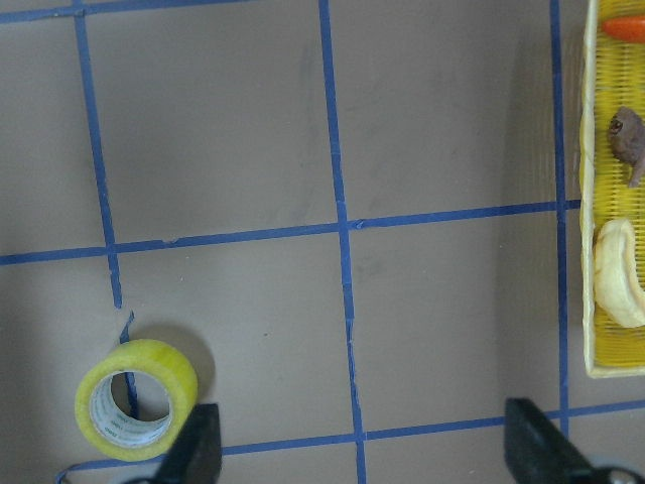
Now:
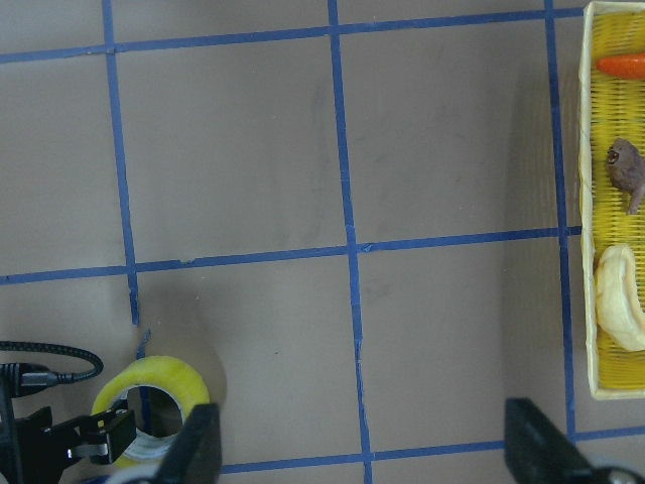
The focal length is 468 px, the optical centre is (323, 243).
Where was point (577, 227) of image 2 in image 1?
[576, 201]
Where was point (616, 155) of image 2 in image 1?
[619, 125]
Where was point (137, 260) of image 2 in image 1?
[117, 241]
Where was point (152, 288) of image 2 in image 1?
[134, 270]
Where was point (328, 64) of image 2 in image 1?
[315, 27]
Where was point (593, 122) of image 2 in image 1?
[596, 89]
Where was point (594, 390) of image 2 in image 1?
[589, 369]
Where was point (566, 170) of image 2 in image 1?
[567, 141]
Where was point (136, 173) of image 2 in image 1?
[112, 148]
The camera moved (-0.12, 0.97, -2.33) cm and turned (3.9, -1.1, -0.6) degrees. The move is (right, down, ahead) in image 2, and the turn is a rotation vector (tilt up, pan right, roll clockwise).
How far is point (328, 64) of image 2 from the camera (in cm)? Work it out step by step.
In image 1: (315, 27)
Lens distortion: small
Without the rotation = (315, 27) rotated by (-3.9, 1.1, 0.6) degrees = (326, 65)
Disparity in x = 326 - 328 = -2 px, too small to triangulate
Estimated depth ≈ 50.9 cm
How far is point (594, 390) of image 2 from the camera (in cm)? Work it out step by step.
In image 1: (589, 369)
Lens distortion: small
Without the rotation = (589, 369) rotated by (-3.9, 1.1, 0.6) degrees = (605, 408)
Disparity in y = 408 - 390 = 18 px
Pixels from centre = 408 - 243 = 165 px
Depth = (focal length * move down - pixels from centre * move ahead) / disparity = (468 * 0.97 - 165 * (-2.33)) / 18 = (453.96 - (-384.45)) / 18 = 838.41 / 18 = 46.6 cm
